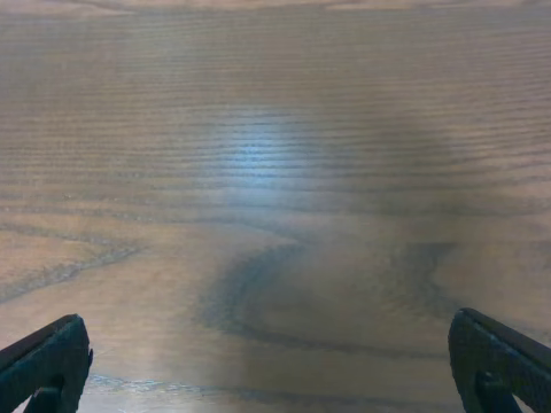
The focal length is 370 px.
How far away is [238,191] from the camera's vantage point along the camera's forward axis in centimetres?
20.2

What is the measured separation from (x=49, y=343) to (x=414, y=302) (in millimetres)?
153

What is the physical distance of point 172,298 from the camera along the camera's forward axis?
0.18 metres

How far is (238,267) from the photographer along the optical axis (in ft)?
0.60

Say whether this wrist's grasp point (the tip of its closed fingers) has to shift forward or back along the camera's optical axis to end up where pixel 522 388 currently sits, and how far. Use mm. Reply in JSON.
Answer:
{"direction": "back", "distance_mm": 24}

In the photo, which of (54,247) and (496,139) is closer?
(54,247)

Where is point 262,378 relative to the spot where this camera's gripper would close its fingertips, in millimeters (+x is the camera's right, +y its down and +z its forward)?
(-2, 41, 68)

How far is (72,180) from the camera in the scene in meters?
0.20

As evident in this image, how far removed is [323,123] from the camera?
0.732 feet

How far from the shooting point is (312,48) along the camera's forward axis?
0.820 ft

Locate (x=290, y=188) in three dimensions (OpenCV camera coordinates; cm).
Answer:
(0.8, -1.0, 20.4)

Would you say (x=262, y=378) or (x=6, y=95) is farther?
(x=6, y=95)

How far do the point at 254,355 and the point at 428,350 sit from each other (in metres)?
0.08

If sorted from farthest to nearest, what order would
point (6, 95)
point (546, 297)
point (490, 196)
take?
1. point (6, 95)
2. point (490, 196)
3. point (546, 297)

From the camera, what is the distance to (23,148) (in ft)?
0.69

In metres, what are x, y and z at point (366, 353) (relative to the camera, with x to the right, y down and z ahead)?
(0.041, 0.066, 0.168)

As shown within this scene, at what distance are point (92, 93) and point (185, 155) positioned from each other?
80mm

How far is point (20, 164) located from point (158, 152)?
80mm

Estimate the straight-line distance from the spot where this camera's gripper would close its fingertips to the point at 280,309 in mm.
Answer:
82

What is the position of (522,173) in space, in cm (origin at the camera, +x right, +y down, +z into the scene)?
(13.7, -1.8, 21.0)

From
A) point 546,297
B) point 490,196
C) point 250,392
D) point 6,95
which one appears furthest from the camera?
point 6,95

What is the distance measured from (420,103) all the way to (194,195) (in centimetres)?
14.8

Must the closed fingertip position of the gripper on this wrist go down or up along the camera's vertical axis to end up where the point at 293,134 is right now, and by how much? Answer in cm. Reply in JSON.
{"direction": "up", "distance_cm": 7.6}

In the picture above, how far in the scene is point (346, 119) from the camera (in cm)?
22.4

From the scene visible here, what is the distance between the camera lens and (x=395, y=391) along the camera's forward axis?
0.530 feet

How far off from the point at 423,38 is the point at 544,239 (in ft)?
0.49
